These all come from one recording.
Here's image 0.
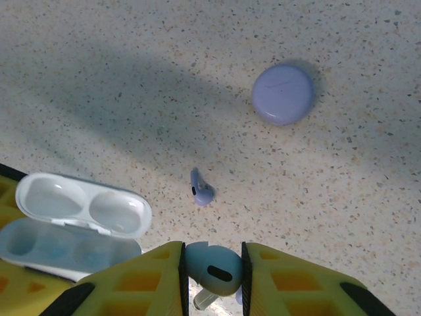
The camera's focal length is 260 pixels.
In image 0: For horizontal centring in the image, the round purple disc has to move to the left.
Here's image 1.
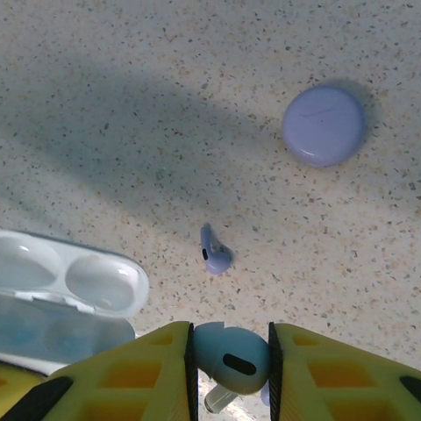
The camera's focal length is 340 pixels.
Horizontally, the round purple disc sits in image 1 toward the right.
